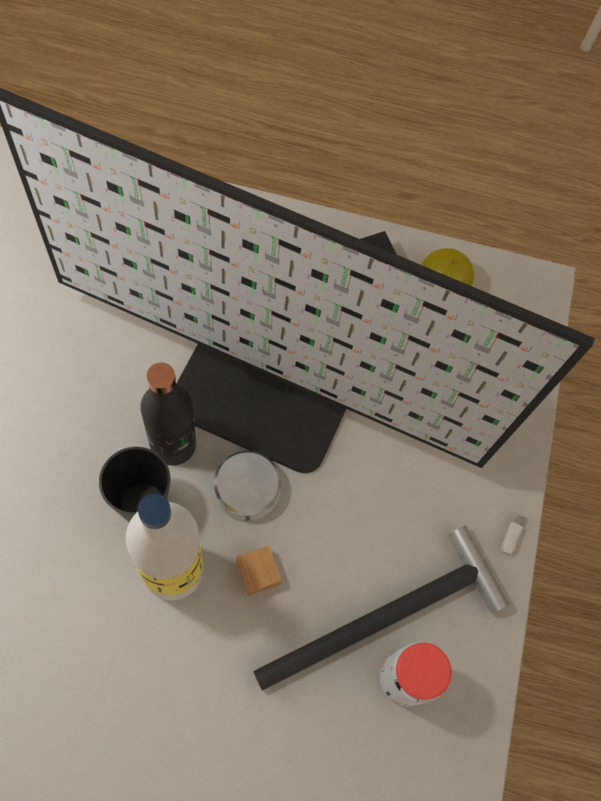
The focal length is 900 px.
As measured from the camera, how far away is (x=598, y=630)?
1851 millimetres

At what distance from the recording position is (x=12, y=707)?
104.1 cm

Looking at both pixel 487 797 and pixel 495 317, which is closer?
pixel 495 317

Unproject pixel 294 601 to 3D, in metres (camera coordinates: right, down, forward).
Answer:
(-0.007, 0.249, 1.110)

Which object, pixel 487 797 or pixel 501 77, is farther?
pixel 501 77

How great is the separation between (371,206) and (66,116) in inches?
56.41

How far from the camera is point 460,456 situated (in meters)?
1.11

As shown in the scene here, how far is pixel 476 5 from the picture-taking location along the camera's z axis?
2443mm

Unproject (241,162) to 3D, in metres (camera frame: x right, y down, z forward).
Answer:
(-0.145, -0.585, 2.202)

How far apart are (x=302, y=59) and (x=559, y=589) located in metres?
1.46

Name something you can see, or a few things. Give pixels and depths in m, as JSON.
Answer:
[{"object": "block", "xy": [258, 570], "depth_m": 1.091}, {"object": "can", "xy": [247, 485], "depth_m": 1.123}]

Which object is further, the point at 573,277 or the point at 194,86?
the point at 194,86

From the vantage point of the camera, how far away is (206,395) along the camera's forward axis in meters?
1.19

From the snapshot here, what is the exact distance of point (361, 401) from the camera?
3.577 ft

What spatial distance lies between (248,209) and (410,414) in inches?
14.18

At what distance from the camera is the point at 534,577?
6.174 ft

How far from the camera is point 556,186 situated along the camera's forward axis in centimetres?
224.7

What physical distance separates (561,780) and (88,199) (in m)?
1.44
